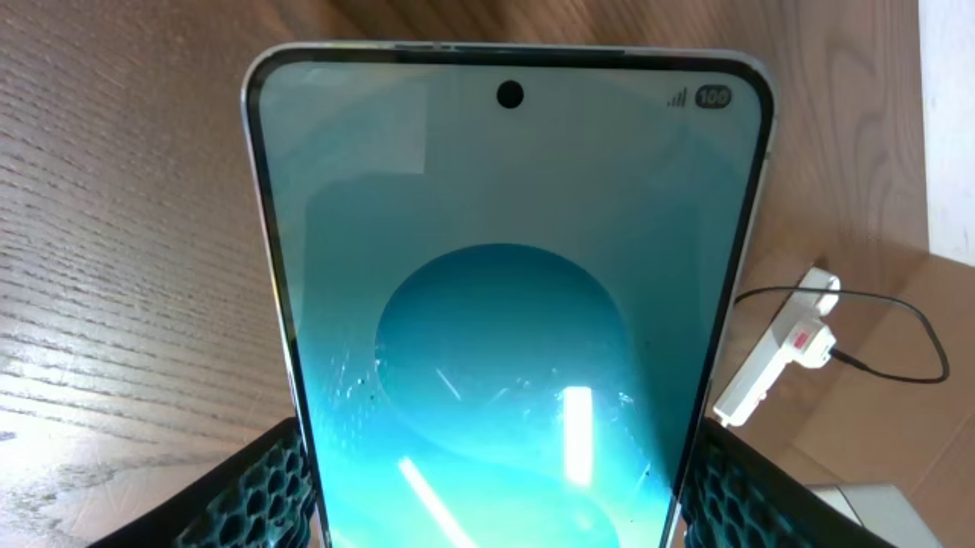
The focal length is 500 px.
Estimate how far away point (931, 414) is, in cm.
72.3
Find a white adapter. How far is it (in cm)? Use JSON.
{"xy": [797, 340], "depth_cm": 53.8}
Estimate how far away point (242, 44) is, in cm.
17.1
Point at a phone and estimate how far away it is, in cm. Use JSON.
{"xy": [509, 184], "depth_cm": 6.8}
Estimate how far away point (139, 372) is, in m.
0.202
